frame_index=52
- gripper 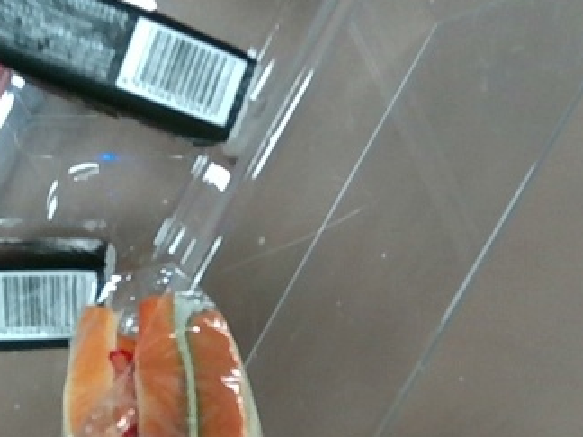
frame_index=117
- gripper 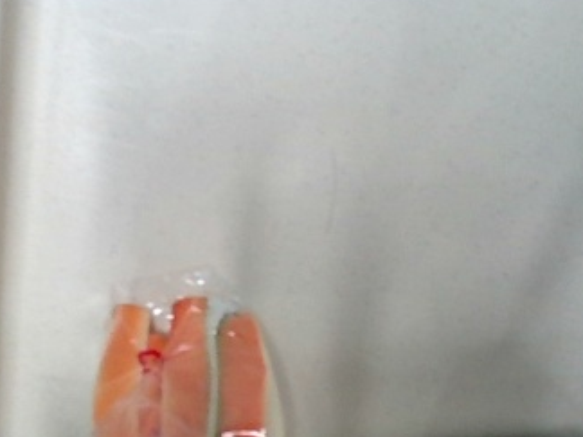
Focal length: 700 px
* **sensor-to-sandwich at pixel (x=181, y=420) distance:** 15 centimetres
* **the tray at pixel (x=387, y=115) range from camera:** 19 centimetres
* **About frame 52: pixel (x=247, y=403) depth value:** 15 centimetres
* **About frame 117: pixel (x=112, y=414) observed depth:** 16 centimetres
